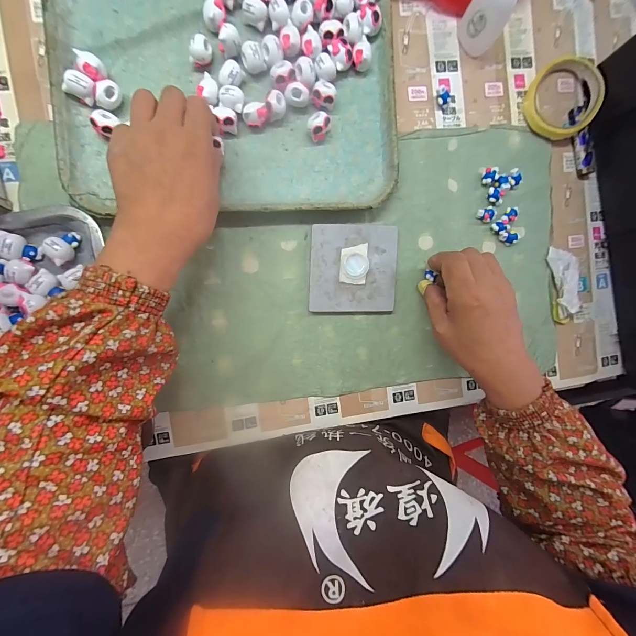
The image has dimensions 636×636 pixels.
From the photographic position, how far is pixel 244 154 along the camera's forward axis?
12.80 inches

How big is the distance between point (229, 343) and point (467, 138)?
365 mm

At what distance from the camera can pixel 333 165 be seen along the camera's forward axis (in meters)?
0.336

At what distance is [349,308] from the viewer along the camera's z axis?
34.3 cm

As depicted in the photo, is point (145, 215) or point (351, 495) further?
point (351, 495)

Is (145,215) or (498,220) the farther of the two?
(498,220)

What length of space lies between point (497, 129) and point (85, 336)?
465 mm

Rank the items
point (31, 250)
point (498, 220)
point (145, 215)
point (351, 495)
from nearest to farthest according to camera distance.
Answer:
1. point (145, 215)
2. point (351, 495)
3. point (31, 250)
4. point (498, 220)

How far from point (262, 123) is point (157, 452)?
370 millimetres

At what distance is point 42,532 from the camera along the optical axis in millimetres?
179

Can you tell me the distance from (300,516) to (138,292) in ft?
0.685

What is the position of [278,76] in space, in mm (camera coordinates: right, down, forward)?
(-41, -248, 307)

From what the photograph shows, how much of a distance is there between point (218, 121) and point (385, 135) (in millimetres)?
179

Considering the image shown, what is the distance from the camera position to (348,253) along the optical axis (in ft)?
1.095

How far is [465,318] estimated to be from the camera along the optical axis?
28.1 centimetres

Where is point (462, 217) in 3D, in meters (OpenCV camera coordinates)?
(0.175, -0.122, 0.361)

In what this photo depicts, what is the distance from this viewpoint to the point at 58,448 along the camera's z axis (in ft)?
0.628

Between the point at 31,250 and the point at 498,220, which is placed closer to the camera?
the point at 31,250

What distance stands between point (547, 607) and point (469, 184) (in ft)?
1.259

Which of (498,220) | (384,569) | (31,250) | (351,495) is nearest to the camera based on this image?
(384,569)

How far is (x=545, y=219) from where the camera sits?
0.369 m

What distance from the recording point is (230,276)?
334mm

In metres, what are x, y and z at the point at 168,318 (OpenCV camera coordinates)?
(-0.161, 0.000, 0.324)
